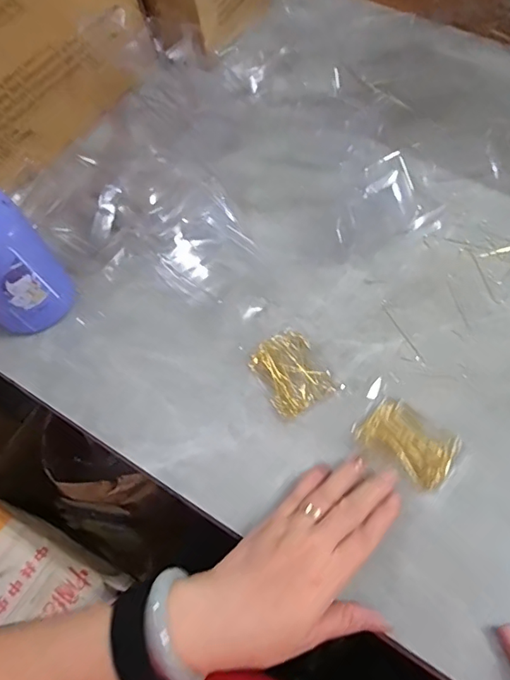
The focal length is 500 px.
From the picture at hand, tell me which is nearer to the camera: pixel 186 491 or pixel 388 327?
pixel 186 491

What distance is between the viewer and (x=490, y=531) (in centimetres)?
34.2

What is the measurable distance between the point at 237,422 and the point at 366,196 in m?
0.263

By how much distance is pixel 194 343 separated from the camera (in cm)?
45.0

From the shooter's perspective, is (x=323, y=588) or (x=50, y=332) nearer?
(x=323, y=588)

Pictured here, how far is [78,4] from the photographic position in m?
0.523

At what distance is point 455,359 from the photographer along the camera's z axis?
15.96 inches

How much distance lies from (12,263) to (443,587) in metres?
0.395

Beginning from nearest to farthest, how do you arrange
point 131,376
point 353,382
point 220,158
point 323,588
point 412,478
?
1. point 323,588
2. point 412,478
3. point 353,382
4. point 131,376
5. point 220,158

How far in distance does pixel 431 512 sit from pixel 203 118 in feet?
1.462

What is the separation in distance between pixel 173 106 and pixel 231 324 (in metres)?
0.252

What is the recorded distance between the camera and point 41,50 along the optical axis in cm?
51.9

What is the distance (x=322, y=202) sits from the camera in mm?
510

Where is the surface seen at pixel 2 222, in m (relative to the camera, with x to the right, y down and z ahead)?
(-0.183, -0.085, 0.388)

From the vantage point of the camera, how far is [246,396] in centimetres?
41.4

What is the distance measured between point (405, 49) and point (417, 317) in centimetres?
34.3

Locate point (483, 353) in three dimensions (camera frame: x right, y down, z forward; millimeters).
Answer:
(192, 12, 407)

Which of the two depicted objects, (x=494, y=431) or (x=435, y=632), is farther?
(x=494, y=431)

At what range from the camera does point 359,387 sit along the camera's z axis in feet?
1.332

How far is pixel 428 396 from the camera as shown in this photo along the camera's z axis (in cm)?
39.2

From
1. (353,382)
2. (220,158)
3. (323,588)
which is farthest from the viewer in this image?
(220,158)

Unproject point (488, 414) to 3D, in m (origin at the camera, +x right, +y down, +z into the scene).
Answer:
(0.186, 0.060, 0.382)

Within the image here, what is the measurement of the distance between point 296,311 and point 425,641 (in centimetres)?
27.3
